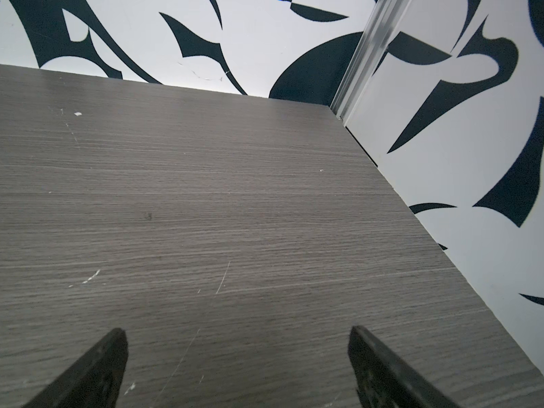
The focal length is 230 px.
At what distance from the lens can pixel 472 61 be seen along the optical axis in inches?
12.49

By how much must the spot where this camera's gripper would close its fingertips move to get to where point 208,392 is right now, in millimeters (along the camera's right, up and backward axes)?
(-22, -51, -34)

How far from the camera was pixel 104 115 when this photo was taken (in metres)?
0.262

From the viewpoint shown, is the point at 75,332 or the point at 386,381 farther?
the point at 75,332

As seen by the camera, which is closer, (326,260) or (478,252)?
(326,260)

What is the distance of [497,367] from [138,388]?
259mm

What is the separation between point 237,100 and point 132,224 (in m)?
0.282

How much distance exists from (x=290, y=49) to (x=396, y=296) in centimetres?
39.5

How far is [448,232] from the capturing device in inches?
13.27

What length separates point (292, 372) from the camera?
149 mm

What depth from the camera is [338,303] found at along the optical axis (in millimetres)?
192

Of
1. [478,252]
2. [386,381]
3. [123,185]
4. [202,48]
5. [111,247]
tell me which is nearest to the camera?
[386,381]

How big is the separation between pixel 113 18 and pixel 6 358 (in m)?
0.404

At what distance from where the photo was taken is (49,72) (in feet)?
0.943

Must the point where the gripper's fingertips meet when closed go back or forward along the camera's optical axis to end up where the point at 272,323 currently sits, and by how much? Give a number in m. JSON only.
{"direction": "forward", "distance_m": 0.072}

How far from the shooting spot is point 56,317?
12.2 cm

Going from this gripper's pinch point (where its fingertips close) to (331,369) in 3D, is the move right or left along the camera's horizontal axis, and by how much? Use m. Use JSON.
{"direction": "right", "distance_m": 0.053}

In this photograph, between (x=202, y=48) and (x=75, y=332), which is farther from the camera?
(x=202, y=48)

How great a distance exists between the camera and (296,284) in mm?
192

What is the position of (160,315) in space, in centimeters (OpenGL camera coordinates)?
(-7.5, -7.0, -14.3)

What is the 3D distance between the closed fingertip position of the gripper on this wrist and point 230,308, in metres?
0.073

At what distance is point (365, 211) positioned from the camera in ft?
0.934

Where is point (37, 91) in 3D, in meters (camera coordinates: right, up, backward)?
(-0.302, 0.137, -0.254)

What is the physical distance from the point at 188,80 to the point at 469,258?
47.8 centimetres

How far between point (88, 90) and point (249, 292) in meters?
0.338

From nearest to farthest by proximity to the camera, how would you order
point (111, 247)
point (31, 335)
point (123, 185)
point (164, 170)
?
1. point (31, 335)
2. point (111, 247)
3. point (123, 185)
4. point (164, 170)

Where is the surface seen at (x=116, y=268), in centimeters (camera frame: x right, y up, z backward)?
(-11.4, -4.4, -15.2)
